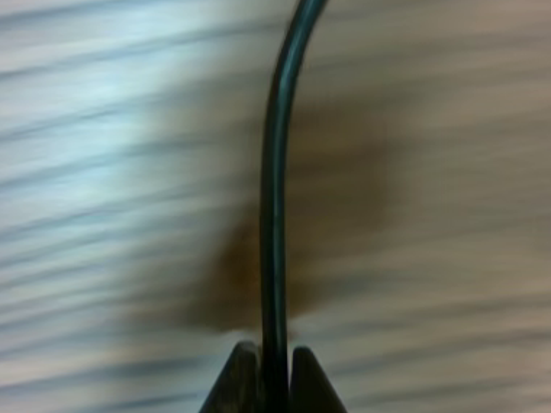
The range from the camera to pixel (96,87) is 0.098 m.
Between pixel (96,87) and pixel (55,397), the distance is 0.072 m.
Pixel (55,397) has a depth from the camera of 0.111 m.
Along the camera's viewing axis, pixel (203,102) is 0.101 m out.
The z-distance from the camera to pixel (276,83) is 0.101 m.
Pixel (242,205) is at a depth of 0.106 m.
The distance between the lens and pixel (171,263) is 0.107 m.
